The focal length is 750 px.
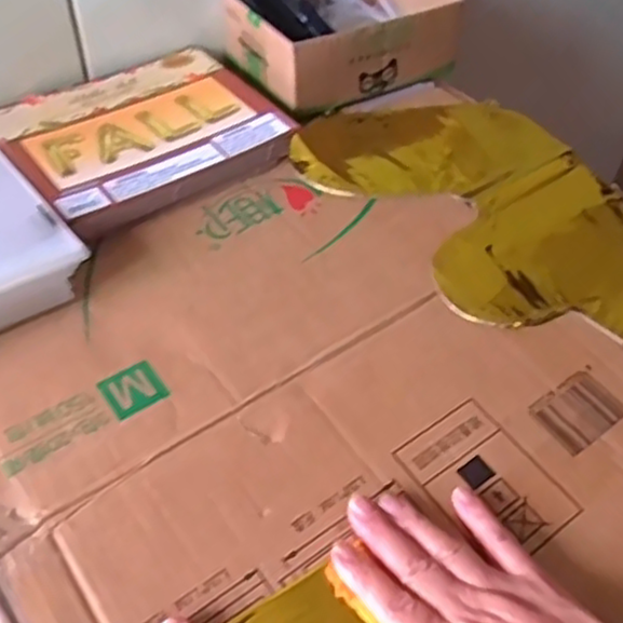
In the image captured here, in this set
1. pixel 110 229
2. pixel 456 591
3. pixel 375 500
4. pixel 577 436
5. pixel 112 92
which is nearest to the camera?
pixel 456 591

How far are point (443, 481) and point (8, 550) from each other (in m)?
0.233

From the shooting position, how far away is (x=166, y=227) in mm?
561

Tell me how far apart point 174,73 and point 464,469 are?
439 millimetres

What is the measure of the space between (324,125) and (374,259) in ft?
0.582

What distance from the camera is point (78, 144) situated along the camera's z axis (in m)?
0.588

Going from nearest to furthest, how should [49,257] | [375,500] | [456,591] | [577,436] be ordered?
[456,591] < [375,500] < [577,436] < [49,257]

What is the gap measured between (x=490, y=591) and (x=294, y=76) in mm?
439

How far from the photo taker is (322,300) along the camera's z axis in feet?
1.664

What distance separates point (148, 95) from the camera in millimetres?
653

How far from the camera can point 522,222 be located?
1.808 feet

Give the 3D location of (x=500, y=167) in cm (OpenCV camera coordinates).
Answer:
(15.1, -11.5, 58.8)

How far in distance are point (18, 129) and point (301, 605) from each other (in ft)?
1.416

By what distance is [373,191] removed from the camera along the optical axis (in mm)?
587

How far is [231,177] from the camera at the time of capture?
1.933 feet

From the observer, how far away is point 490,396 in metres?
0.459

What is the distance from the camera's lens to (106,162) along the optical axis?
1.877ft

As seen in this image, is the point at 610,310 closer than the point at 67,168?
Yes

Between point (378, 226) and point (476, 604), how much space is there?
0.287m

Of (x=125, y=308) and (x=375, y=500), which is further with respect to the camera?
(x=125, y=308)

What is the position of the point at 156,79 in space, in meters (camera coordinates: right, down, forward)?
(-0.138, -0.207, 0.669)

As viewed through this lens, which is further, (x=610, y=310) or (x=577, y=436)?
(x=610, y=310)

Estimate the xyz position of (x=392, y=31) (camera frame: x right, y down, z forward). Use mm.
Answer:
(71, -245, 646)
